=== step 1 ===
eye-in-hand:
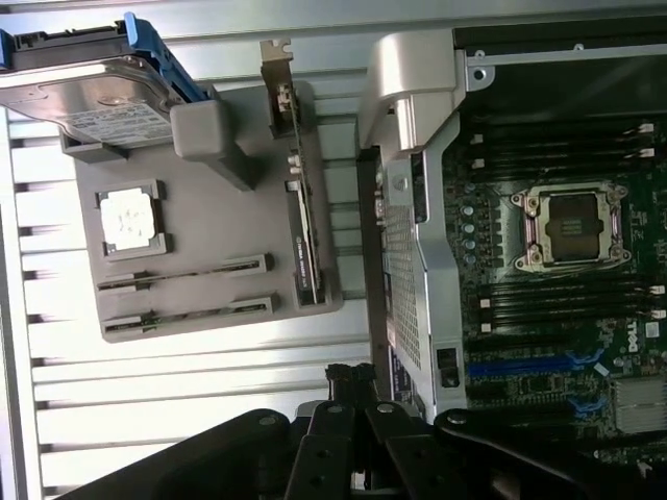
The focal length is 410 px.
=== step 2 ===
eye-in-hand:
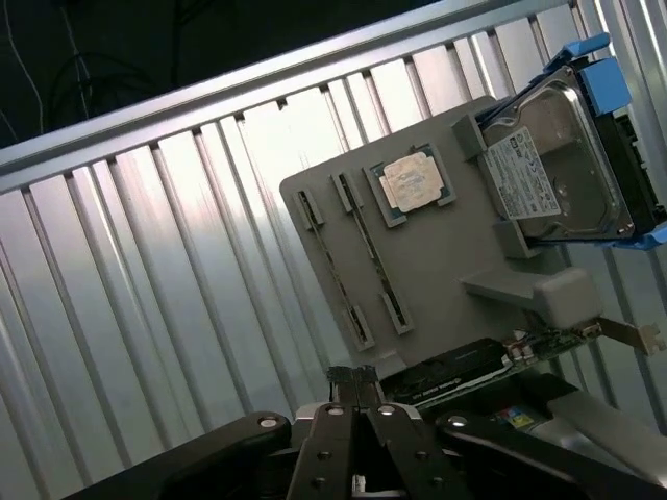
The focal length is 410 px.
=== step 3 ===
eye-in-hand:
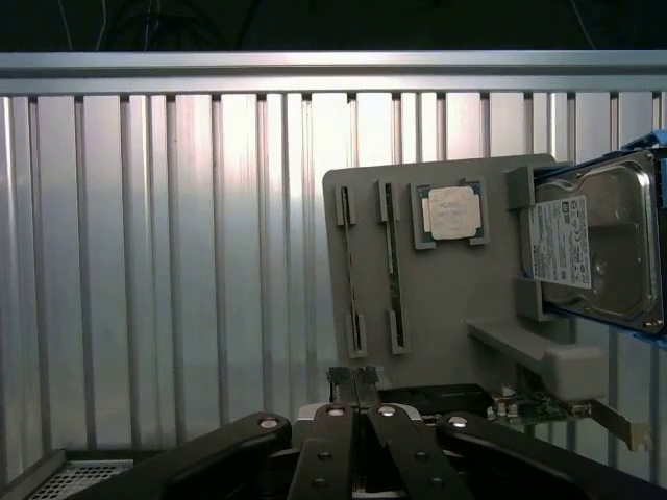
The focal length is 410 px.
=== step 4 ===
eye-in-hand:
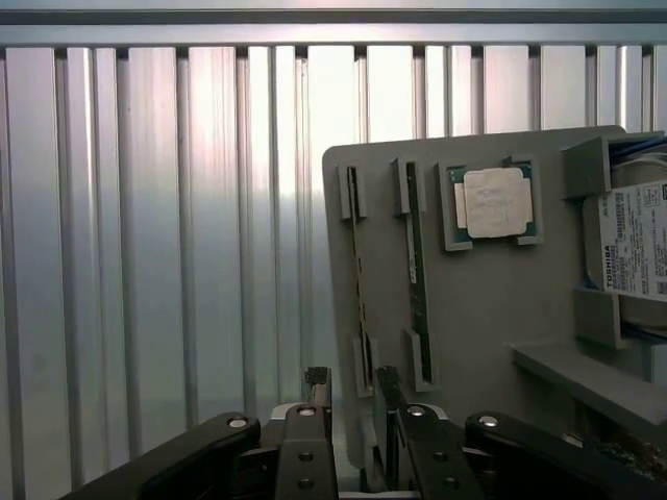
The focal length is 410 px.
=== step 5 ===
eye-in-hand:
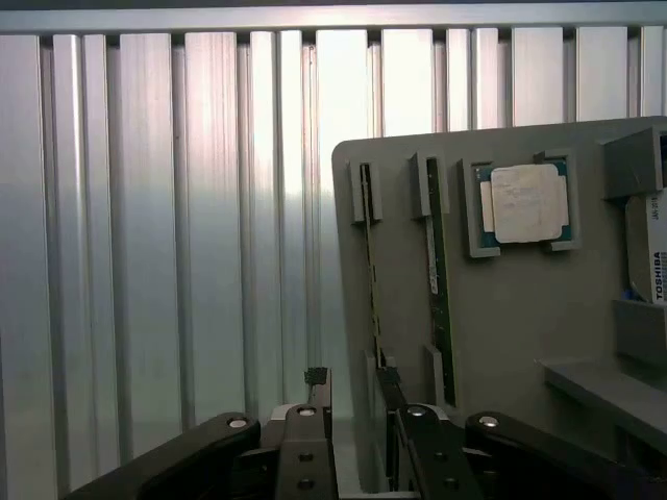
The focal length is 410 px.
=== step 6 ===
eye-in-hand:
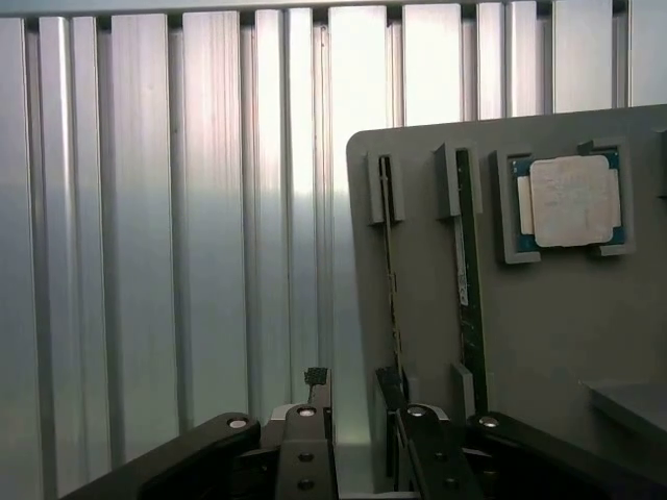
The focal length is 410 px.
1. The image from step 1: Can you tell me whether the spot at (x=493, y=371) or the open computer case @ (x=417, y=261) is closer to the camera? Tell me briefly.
The closer one is the open computer case @ (x=417, y=261).
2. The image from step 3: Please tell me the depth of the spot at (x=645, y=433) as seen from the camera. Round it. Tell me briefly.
Around 25 cm.
